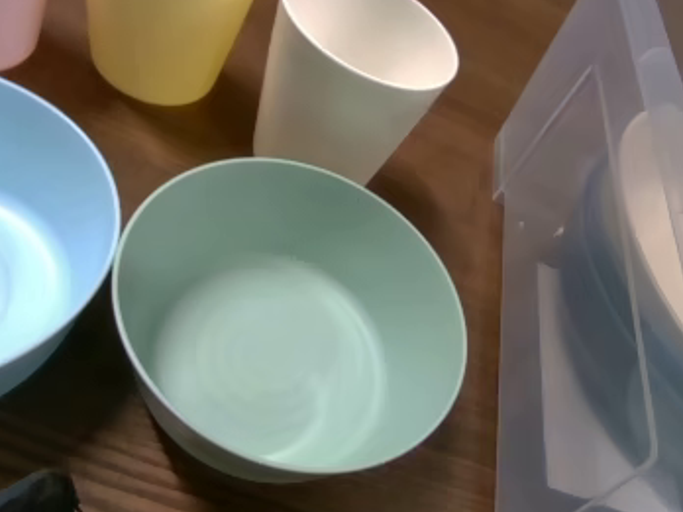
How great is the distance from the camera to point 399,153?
0.345 meters

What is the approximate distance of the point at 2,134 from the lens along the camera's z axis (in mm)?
225

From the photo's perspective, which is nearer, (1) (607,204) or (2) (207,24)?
(1) (607,204)

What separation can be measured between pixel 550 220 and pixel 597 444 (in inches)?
4.52

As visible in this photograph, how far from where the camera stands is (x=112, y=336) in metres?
0.227

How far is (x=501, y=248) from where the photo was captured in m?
0.326

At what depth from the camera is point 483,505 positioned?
0.771ft

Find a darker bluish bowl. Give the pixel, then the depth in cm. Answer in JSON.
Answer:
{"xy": [619, 365], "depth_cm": 18.8}

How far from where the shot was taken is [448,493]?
233mm

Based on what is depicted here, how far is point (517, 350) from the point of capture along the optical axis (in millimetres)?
266

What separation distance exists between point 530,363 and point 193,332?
5.15 inches

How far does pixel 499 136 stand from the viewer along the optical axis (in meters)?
0.377

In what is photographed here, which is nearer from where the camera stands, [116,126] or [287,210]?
[287,210]

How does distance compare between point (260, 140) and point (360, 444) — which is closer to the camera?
point (360, 444)

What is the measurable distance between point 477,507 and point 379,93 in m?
0.159

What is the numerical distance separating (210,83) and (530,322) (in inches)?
7.24

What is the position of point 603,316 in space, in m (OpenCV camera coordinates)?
(0.087, 0.020, 0.205)

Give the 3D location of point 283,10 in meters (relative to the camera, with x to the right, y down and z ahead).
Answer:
(-0.021, -0.089, 0.237)
